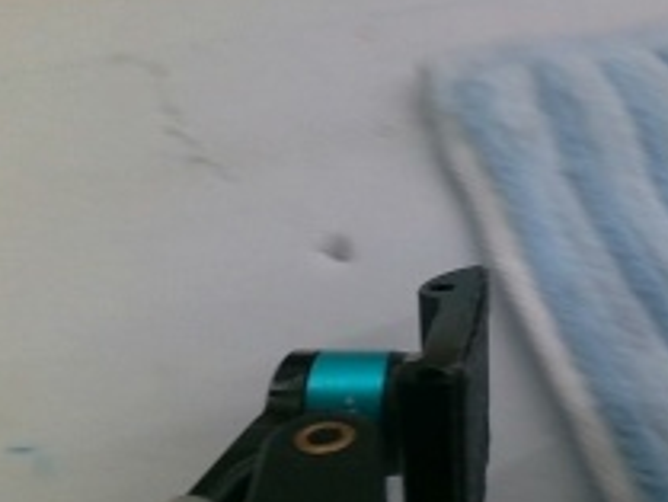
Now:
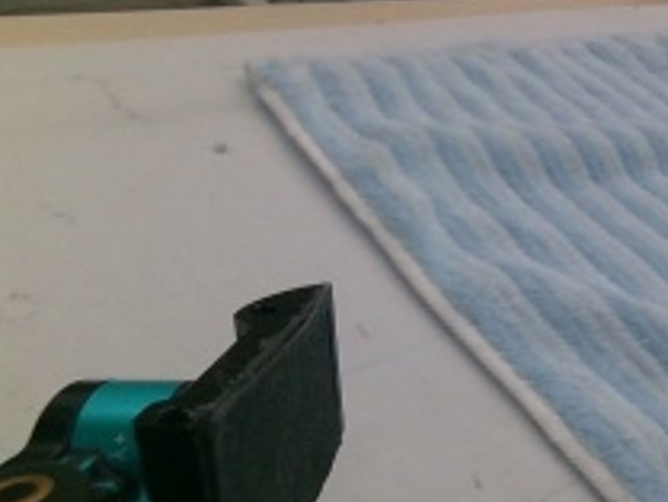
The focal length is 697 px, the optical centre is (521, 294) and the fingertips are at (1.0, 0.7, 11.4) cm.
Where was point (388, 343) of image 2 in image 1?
out of view
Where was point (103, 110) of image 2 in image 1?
[153, 143]
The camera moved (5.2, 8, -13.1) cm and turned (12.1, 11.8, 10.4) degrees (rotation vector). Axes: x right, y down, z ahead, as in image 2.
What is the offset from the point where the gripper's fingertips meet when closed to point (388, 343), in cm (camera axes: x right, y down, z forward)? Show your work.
Match in image 1: out of view, so can't triangulate
Depth by eye ~ 19.4 cm
Right of the camera = (x - centre x) * depth / focal length = (388 - 521) * 19.4 / 697 = -3.7 cm
Down from the camera = (y - centre y) * depth / focal length = (343 - 294) * 19.4 / 697 = 1.4 cm
Offset = (right, down, depth) - fingertips = (-3.7, 1.4, 19.4) - (1.0, 0.7, 11.4) = (-4.7, 0.7, 8.0) cm
Between the fingers? no
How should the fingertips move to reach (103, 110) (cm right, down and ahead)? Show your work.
Match in image 1: (153, 143)
Lens distortion: small
With the camera's turn undone = (153, 143) rotated by (-12.1, -11.8, -10.4) degrees = (-60, 373)
Parallax in y = 373 - 110 = 263 px
Pixels from centre = 373 - 294 = 79 px
Depth = (focal length * move down - pixels from centre * move ahead) / parallax = (697 * 8 - 79 * (-13.1)) / 263 = (5576 - (-1034.9)) / 263 = 6610.9 / 263 = 25.1 cm
Right of the camera ~ -15.2 cm
Down from the camera ~ -6.7 cm
Offset = (right, down, depth) - fingertips = (-15.2, -6.7, 25.1) - (1.0, 0.7, 11.4) = (-16.2, -7.4, 13.7) cm
Between the fingers? no
